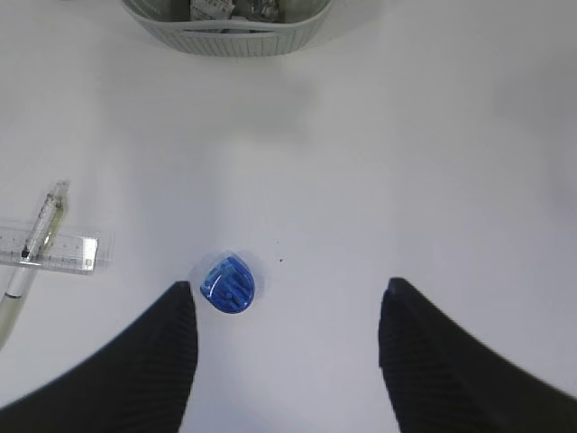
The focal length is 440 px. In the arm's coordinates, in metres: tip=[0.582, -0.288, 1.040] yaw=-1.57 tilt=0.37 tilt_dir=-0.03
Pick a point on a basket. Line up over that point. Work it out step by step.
Basket: at (201, 38)
Going straight down, the gripper lands at: (276, 212)
Gap right in the image ≈ -0.050 m
Gap up in the image ≈ 0.122 m
Image right, in the arm's axes = (cos(yaw), sin(yaw)) = (cos(-1.57), sin(-1.57)) = (0.001, -1.000)
Image up, in the arm's axes = (-sin(yaw), cos(yaw)) = (1.000, 0.001)
Move = gap right * image right + gap up * image up = -0.050 * (0.001, -1.000) + 0.122 * (1.000, 0.001) = (0.122, 0.050) m
Goal = tip + move = (0.582, -0.288) + (0.122, 0.050) = (0.704, -0.238) m
Distance to move = sqrt(0.122^2 + 0.050^2) = 0.132 m
Lined up before moving (within 0.02 m)? 0.132 >= 0.02, so no
